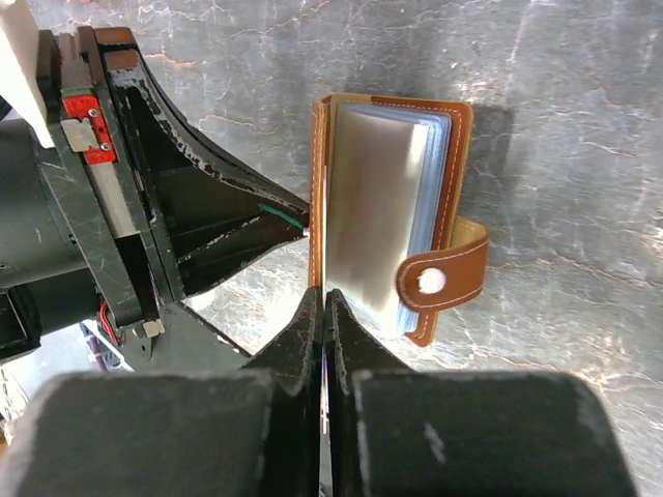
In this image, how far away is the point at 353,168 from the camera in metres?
0.167

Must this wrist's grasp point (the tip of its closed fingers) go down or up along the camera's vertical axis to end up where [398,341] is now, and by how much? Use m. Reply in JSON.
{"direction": "down", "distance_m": 0.032}

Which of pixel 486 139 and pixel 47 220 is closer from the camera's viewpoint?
pixel 47 220

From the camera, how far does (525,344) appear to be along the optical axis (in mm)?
183

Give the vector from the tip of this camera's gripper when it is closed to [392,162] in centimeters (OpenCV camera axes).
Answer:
(2.6, -5.2, 0.8)

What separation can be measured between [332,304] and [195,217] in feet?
0.253

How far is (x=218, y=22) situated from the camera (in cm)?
23.7

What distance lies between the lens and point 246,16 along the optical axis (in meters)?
0.224

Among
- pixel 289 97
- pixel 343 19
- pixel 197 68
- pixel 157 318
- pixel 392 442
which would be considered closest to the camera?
pixel 392 442

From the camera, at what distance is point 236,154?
25.6 centimetres

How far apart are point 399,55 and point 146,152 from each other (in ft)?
0.384

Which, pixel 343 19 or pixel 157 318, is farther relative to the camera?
pixel 343 19

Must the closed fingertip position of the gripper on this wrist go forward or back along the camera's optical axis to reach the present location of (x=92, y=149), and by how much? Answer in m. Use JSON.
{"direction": "back", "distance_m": 0.037}

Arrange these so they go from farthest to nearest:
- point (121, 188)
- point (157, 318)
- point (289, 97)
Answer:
point (289, 97) → point (157, 318) → point (121, 188)

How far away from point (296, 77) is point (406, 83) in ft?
0.209

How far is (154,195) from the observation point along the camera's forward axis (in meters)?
0.140

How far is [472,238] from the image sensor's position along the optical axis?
0.538 feet

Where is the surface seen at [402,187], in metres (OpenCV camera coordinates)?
(0.028, -0.024, 0.157)

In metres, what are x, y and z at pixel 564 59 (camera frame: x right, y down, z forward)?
(0.086, -0.070, 0.148)

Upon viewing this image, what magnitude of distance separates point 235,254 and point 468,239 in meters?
0.106

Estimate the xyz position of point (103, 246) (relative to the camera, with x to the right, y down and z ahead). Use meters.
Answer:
(-0.074, -0.001, 0.131)

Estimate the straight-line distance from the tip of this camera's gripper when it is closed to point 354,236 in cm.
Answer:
3.6

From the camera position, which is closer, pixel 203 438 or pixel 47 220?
pixel 203 438

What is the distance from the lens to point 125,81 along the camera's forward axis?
0.116 meters

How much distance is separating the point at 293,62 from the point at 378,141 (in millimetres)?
89

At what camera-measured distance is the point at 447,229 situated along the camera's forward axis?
0.158 meters

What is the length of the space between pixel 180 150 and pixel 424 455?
13.1 centimetres
